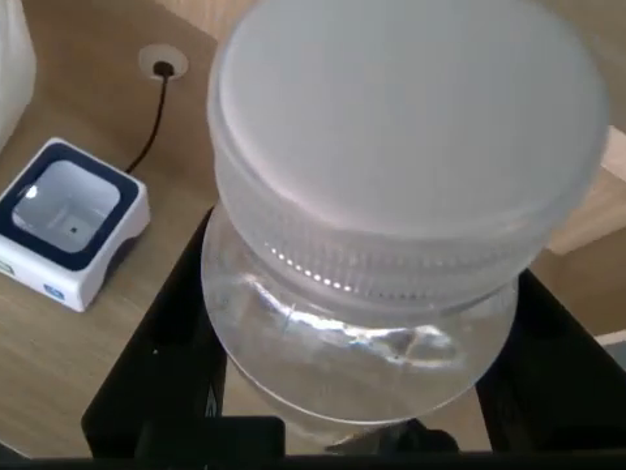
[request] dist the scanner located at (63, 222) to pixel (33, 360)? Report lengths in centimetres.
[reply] around 11.8 cm
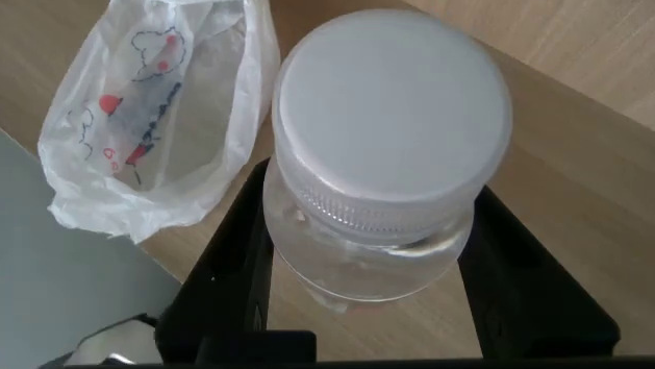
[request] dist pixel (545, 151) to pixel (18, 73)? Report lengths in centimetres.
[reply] around 70.3 cm
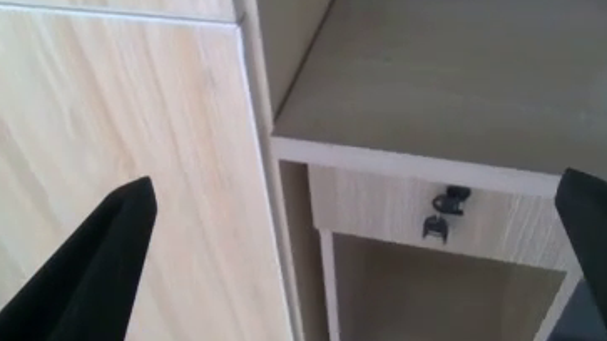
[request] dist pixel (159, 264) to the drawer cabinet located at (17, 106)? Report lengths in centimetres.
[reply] around 25.9 cm
